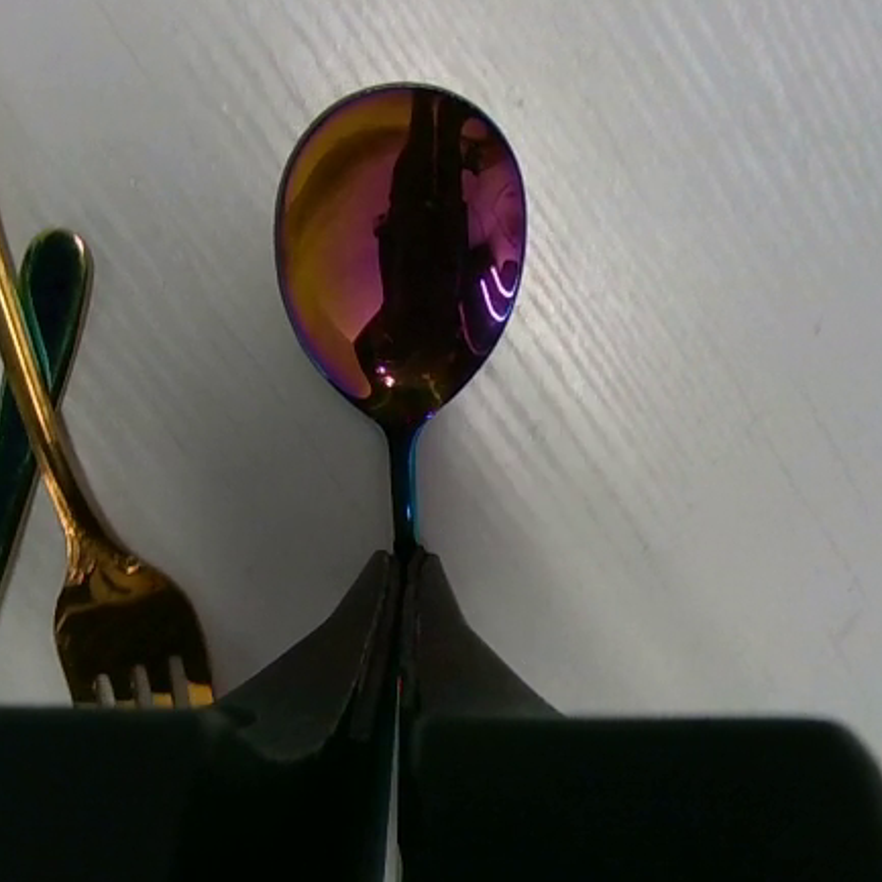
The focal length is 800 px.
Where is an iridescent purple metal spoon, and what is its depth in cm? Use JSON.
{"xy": [402, 202], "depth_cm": 12.0}
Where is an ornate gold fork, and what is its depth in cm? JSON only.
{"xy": [129, 636], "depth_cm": 14.7}
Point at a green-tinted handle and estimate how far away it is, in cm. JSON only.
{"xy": [58, 263], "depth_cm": 13.3}
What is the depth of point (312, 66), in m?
0.13
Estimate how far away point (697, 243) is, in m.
0.14
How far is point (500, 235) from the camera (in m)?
0.12
